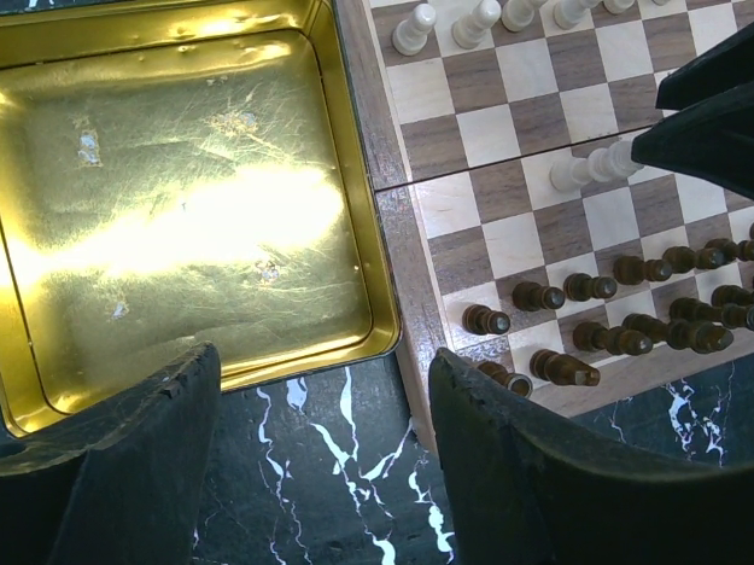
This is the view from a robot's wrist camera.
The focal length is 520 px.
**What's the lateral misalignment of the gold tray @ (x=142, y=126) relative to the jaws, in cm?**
9.1 left

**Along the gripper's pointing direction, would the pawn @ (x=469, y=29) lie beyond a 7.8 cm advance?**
yes

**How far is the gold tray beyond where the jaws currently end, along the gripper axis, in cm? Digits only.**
14.6

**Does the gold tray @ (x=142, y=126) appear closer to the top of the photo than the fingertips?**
yes

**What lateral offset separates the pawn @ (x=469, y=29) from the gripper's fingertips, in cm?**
7.1 right

